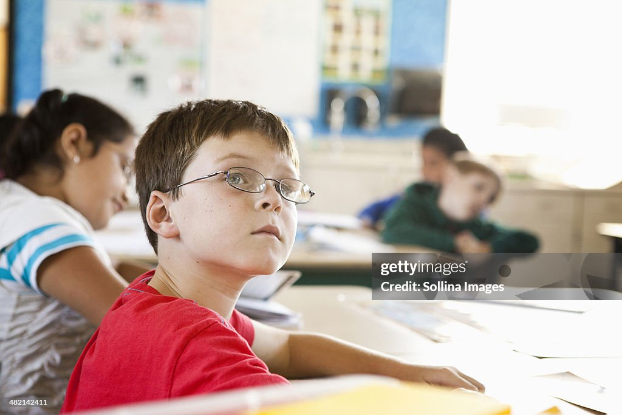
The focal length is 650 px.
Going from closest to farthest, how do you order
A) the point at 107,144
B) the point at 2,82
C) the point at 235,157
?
the point at 235,157, the point at 107,144, the point at 2,82

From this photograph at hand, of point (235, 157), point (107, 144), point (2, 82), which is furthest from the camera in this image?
point (2, 82)

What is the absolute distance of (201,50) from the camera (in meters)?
5.62

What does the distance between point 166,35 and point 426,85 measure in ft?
7.53

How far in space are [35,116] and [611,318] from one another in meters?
1.33

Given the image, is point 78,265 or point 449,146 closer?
point 78,265

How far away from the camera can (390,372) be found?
39.5 inches

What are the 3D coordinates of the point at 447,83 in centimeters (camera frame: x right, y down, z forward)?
(123, -112, 591)

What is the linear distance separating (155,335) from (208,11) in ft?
17.2

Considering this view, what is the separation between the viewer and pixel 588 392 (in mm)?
898

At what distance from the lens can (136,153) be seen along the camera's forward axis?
0.99 meters

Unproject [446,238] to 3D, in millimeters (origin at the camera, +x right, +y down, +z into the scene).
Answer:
(581, 133, 2799)

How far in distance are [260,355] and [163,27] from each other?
5.04 metres

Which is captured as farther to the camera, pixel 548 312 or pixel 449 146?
pixel 449 146

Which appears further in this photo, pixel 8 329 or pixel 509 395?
pixel 8 329

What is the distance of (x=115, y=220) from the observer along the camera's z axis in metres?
2.91

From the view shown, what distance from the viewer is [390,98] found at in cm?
583

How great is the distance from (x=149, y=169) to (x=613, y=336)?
94 centimetres

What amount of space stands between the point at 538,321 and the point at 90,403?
0.98 meters

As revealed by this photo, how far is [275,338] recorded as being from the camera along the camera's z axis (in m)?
1.10

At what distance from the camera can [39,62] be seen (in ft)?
18.1

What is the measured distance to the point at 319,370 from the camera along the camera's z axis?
42.4 inches

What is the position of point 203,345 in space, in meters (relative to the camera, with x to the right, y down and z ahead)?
(-0.11, 0.14, 0.69)
